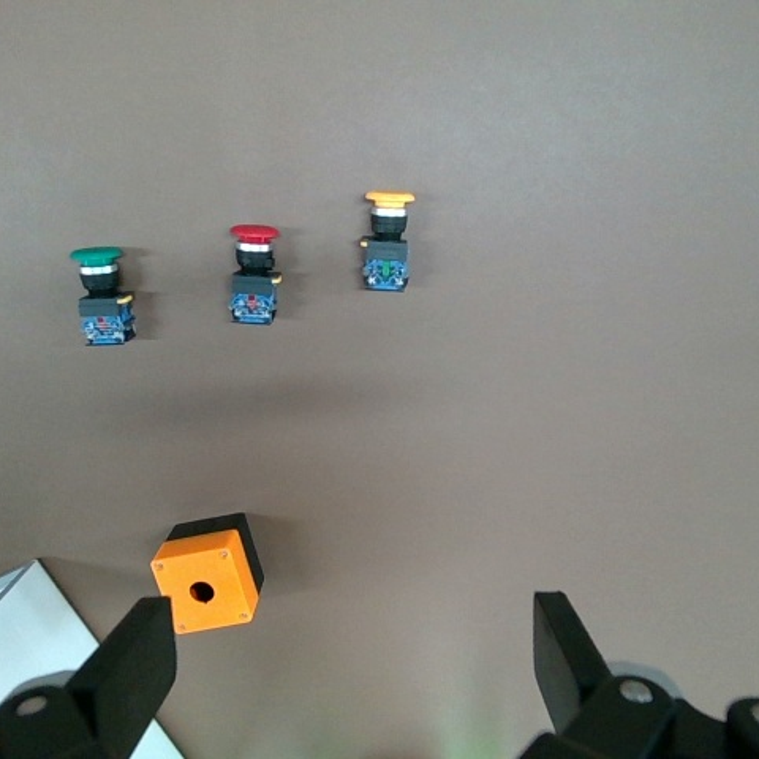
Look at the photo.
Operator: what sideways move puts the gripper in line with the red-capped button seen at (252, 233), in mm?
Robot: left: 98 millimeters
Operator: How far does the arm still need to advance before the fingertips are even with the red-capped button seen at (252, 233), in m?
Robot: 0.337 meters
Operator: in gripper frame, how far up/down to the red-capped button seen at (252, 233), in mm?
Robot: up: 139 millimeters
